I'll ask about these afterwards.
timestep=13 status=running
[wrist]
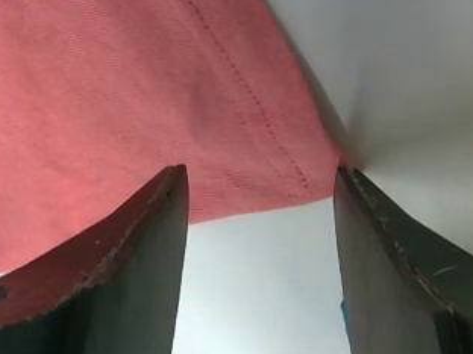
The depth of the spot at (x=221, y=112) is 0.155 m.
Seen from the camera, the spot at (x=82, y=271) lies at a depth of 0.088 m.
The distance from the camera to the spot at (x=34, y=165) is 0.200 m.
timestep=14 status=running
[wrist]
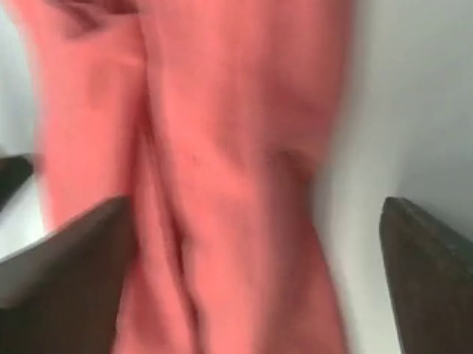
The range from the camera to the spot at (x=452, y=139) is 0.149 m.
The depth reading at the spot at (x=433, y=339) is 0.109 m.
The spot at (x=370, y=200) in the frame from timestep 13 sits 0.120 m from the camera.
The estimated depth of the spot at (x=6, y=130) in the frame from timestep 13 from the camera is 0.193 m.
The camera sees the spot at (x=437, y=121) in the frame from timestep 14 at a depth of 0.151 m.
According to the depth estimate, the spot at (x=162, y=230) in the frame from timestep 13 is 0.123 m from the camera.
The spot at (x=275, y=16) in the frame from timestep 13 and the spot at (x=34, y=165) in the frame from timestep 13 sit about 0.108 m from each other.
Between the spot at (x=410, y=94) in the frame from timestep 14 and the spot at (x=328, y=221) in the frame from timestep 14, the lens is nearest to the spot at (x=410, y=94) in the frame from timestep 14.
